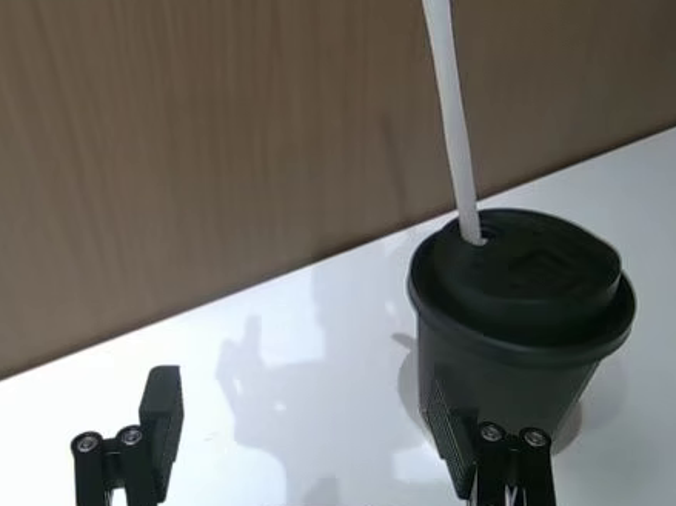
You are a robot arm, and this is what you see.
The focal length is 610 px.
### What's the camera depth reading for the point at <495, 351>? (Unit: meters)
0.226

### Judging from the image, how far is the point at <150, 297> from the cup at <518, 334>? (Unit: meters)
0.224

### Can you tell how far the cup at <518, 334> is from the camera? (Unit: meters)
0.227

### How far back from the lens is the point at <596, 308>? (Unit: meters)
0.231

### Report the point-to-point distance between the point at <53, 253> and the point at <547, 360>. (Unit: meters)
0.242

